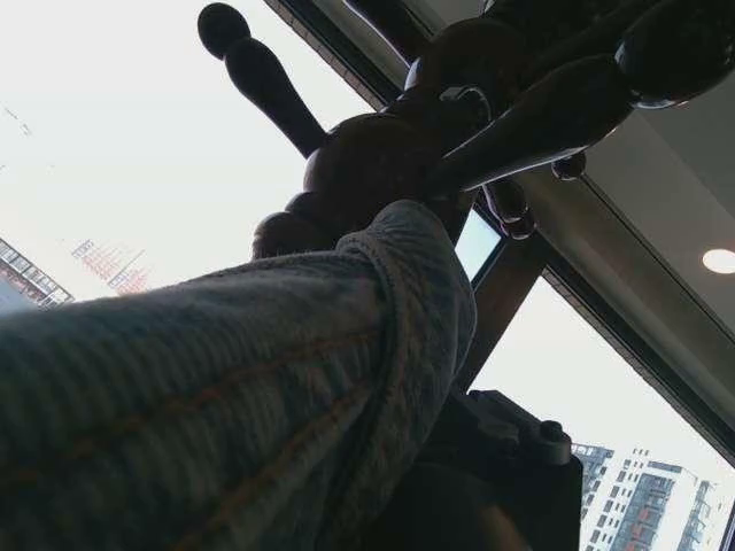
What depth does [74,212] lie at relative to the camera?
1.057m

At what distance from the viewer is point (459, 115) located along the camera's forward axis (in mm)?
238

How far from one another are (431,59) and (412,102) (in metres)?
0.040

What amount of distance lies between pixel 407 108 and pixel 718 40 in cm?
13.8

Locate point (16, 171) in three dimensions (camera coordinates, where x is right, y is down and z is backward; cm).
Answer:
(-80.4, -25.3, -103.0)

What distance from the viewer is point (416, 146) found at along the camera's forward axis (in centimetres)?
22.0

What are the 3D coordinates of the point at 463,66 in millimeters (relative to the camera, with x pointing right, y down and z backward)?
(57, -120, -250)

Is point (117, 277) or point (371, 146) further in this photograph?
point (117, 277)

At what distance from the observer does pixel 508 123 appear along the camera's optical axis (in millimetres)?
167

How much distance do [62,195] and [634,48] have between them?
1223 millimetres

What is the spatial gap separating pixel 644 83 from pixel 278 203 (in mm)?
1134

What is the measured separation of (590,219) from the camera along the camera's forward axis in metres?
1.467

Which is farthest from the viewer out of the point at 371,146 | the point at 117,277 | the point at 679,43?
the point at 117,277

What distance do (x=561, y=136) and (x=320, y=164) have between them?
11.4 centimetres

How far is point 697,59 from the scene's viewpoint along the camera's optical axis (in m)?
0.126

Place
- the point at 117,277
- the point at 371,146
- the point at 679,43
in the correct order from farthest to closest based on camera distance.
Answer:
the point at 117,277 > the point at 371,146 > the point at 679,43

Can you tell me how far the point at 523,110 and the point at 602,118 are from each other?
0.087 feet

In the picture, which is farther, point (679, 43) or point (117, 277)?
point (117, 277)

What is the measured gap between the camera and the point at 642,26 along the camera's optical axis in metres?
0.131

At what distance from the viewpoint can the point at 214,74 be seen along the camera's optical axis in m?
1.199

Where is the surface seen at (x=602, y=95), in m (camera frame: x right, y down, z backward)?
(0.078, -0.060, -0.144)

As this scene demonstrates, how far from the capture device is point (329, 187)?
0.722ft
